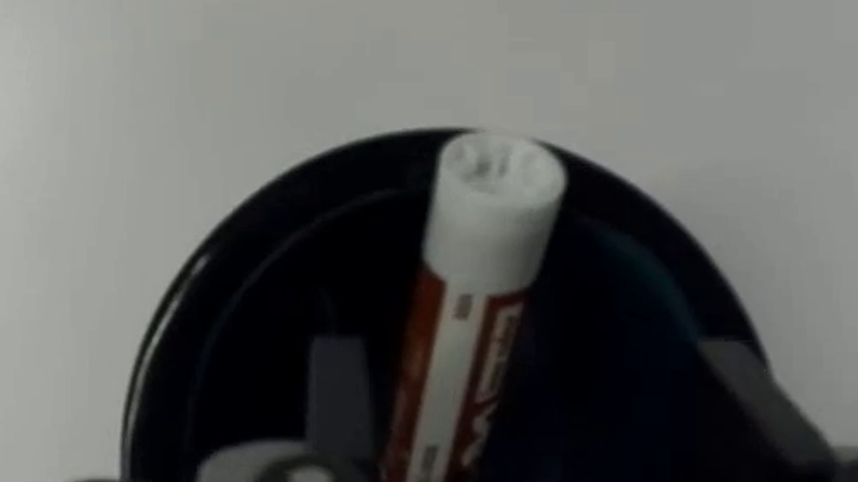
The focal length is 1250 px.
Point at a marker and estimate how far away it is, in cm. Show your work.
Position in the image: (457, 359)
Opposite edges: (409, 328), (511, 348)
Apparent size = √((511 - 409)² + (348 - 328)²) = 104 px
Actual size ≈ 1.6 cm
Distance = focal length · actual size / apparent size = 1250 · 1.6 / 104 = 19.2 cm
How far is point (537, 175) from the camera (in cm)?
18.3
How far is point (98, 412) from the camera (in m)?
0.276
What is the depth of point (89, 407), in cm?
27.6
